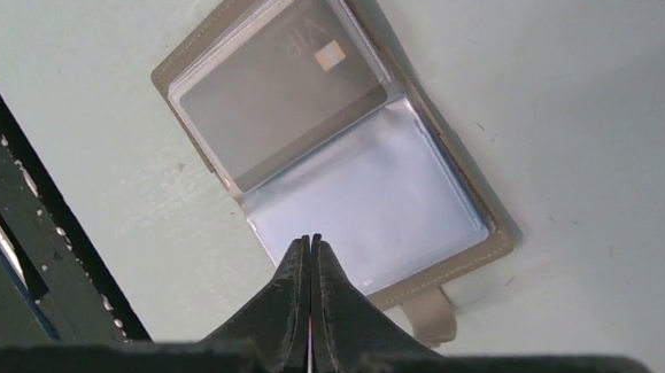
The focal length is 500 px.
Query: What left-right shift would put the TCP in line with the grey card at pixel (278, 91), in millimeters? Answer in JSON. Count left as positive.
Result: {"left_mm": 14}
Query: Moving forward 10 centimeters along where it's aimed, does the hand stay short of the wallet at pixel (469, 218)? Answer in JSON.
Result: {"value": false}
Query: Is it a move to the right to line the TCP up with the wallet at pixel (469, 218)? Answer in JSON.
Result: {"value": true}
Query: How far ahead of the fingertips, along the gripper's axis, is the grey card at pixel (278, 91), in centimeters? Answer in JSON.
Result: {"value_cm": 8.8}
